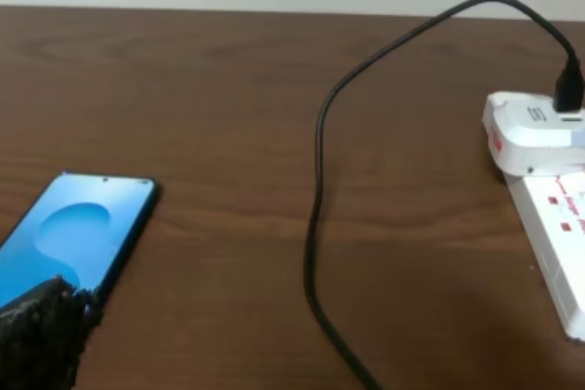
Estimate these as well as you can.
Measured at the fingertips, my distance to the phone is twenty-eight centimetres.
